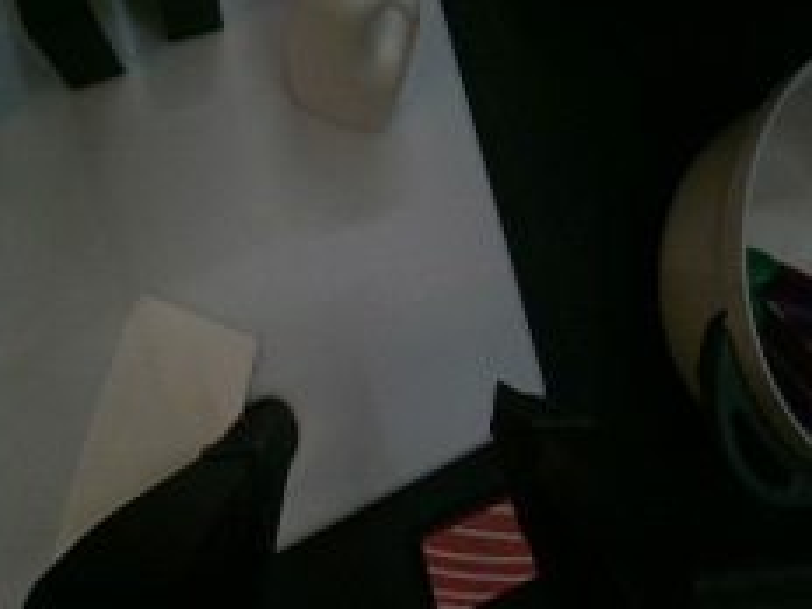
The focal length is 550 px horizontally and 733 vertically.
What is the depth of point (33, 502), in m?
0.188
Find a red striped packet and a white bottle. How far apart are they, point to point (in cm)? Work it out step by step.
Red striped packet: at (481, 554), depth ≈ 20.5 cm
White bottle: at (351, 22), depth ≈ 16.2 cm
Offset across the image ≈ 13.8 cm
Depth offset = 20.5 − 16.2 = 4.3 cm
Straight-line distance = √(offset across the image² + depth offset²) = √(13.8² + 4.3²) = 14.5 cm
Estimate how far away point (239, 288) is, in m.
0.202
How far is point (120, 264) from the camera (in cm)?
19.7
